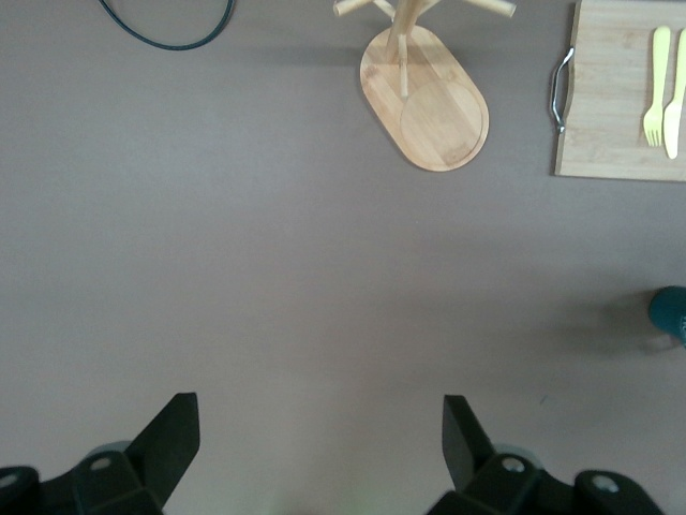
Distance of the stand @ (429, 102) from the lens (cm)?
59.4 centimetres
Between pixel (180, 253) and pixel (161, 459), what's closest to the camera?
Pixel (161, 459)
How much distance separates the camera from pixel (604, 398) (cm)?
67.5 centimetres
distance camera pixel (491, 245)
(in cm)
63.6 centimetres
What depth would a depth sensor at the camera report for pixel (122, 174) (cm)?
61.8 centimetres
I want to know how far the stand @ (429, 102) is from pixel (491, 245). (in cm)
23.1 centimetres
